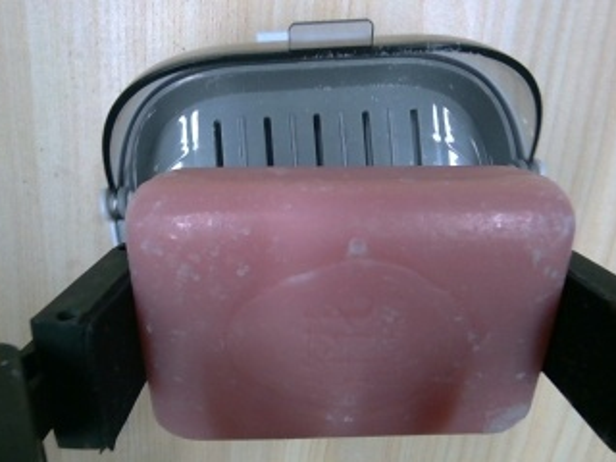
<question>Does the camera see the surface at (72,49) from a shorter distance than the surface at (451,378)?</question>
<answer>No.</answer>
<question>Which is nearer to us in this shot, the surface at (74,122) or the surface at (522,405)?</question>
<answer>The surface at (522,405).</answer>
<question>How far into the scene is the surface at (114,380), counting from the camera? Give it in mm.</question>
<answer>~70 millimetres.</answer>
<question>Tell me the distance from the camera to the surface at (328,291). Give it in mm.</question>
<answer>~71 millimetres.</answer>
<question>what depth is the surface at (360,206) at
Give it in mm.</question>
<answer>~68 millimetres.</answer>
